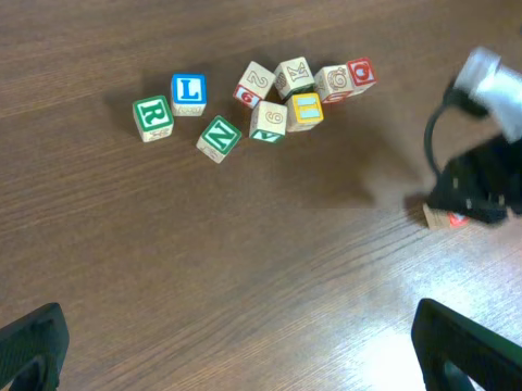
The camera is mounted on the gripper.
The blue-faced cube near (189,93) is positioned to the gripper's left.
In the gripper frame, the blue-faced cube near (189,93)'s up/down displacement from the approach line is 1.3 cm up.
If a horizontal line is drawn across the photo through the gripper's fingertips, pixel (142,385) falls below it.
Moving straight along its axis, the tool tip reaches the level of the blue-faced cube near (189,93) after 27.0 cm.
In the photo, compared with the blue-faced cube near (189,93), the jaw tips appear lower.
